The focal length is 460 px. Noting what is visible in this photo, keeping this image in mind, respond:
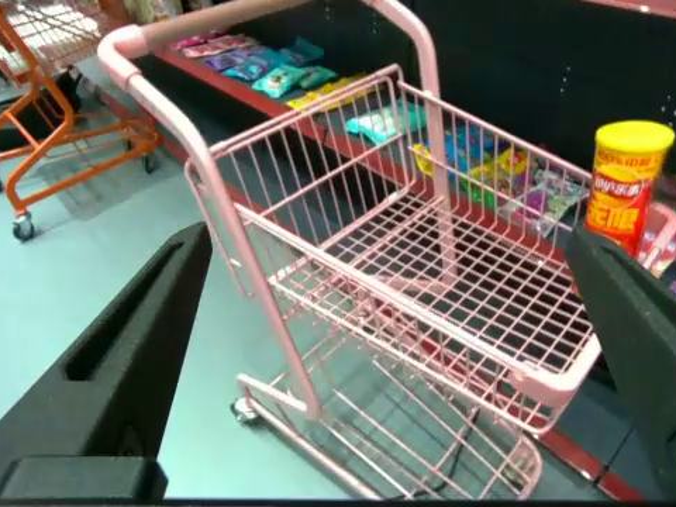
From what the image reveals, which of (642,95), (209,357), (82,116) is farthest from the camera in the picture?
(82,116)

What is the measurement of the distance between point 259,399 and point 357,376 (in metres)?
0.236

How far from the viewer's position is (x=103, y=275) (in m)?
1.474

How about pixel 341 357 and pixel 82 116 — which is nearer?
pixel 341 357

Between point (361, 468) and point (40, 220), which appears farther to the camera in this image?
point (40, 220)

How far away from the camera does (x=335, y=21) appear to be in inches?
49.33

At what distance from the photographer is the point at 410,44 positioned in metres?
1.114

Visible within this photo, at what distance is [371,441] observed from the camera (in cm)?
100.2

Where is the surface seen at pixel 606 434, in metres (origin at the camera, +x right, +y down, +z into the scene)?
(0.551, 0.371, 0.910)

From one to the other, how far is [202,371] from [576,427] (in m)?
0.872

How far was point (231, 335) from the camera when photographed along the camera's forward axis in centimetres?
123.0

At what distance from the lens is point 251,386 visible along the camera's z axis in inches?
35.56

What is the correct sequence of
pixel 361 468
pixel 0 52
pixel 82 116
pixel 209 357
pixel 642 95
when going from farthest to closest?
pixel 82 116 > pixel 0 52 > pixel 209 357 > pixel 361 468 > pixel 642 95

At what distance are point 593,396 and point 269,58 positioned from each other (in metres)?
1.195

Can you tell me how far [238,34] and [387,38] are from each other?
2.062 feet

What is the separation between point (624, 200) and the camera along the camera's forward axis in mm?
454

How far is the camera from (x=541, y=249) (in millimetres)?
779

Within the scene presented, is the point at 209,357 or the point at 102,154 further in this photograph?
the point at 102,154

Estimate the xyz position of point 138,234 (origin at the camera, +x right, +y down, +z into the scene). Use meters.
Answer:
(-0.671, -0.065, 1.588)

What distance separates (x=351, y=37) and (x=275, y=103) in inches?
11.34

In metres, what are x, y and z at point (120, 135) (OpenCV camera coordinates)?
(-0.917, -0.499, 1.990)

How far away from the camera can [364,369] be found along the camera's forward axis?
44.02 inches

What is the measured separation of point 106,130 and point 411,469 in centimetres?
175.0
